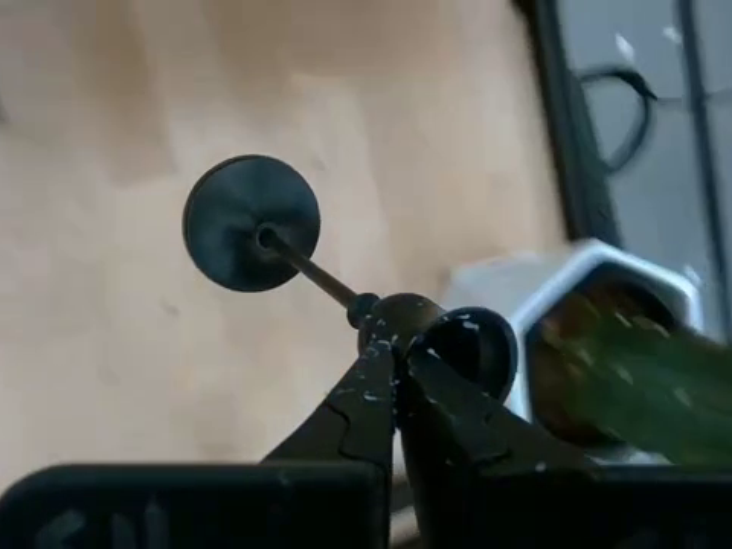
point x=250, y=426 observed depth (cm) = 37.8
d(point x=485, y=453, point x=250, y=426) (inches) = 13.7
